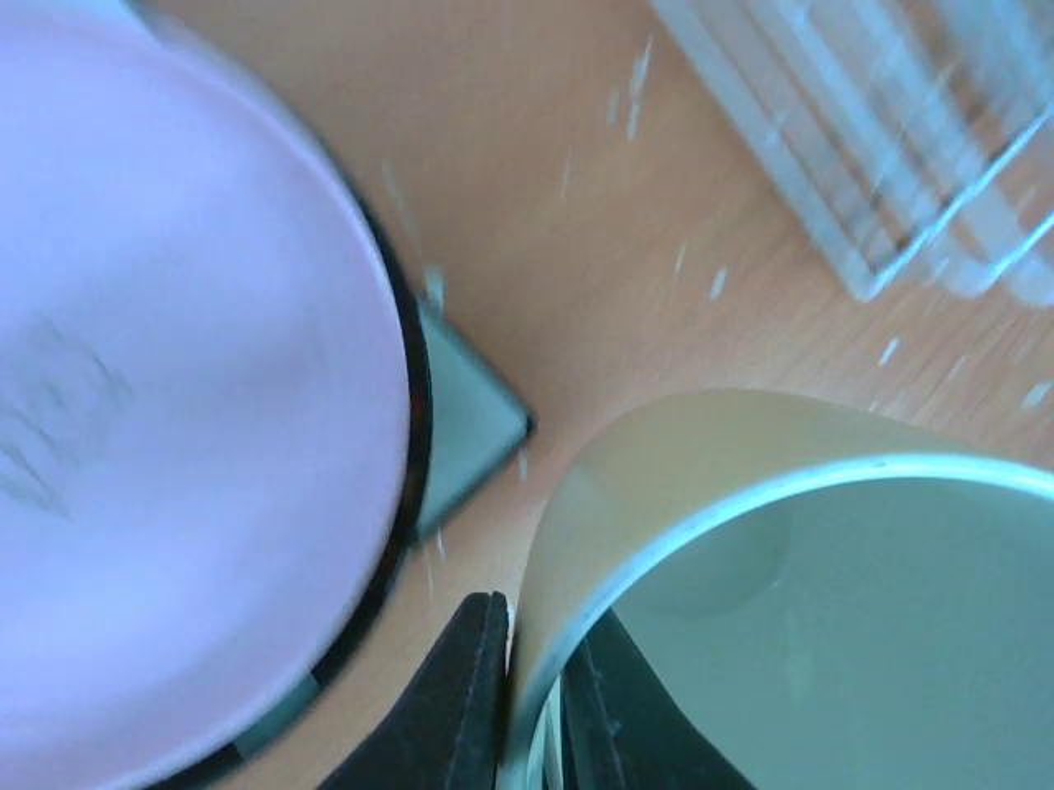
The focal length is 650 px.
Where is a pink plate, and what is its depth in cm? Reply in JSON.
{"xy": [206, 395], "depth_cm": 18.4}
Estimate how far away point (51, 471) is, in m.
0.18
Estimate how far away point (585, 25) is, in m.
0.25
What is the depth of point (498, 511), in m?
0.24
